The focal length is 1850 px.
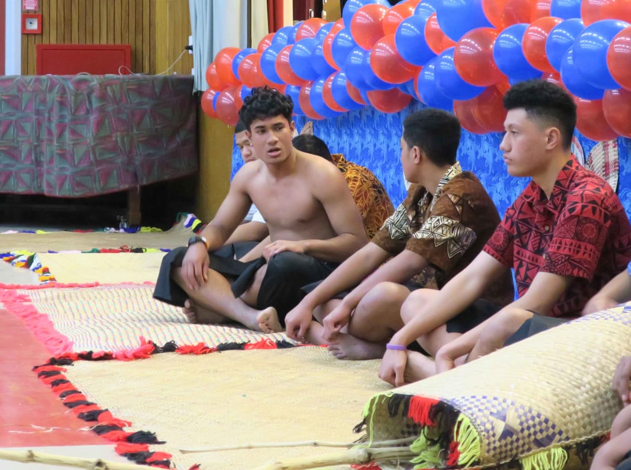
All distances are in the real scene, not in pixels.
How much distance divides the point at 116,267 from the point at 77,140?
12.6 feet

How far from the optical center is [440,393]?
3532 millimetres

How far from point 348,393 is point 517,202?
0.72 meters

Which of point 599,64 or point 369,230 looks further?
point 369,230

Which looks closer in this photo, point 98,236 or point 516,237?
point 516,237

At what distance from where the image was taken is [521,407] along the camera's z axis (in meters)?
3.42

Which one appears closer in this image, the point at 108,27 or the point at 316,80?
the point at 316,80

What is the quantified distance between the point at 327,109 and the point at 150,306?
1734 millimetres

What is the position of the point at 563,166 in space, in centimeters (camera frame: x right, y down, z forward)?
(64, -18, 479)

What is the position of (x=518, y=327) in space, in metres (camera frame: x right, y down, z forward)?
(0.49, 0.22, 4.50)

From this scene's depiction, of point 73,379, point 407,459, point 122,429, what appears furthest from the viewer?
point 73,379

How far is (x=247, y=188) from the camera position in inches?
297

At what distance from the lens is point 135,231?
47.6 ft

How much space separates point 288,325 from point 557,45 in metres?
1.59

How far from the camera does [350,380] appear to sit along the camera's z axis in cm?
552

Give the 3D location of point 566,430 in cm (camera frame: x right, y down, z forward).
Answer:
(47, 37, 347)

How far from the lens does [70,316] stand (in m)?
7.56

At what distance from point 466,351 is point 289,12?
29.7 ft

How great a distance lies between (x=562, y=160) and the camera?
479 centimetres

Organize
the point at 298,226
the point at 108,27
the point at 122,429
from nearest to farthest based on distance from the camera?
1. the point at 122,429
2. the point at 298,226
3. the point at 108,27

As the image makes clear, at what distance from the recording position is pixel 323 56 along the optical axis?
8.94 metres

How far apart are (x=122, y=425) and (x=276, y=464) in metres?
1.28

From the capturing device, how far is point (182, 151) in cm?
1478
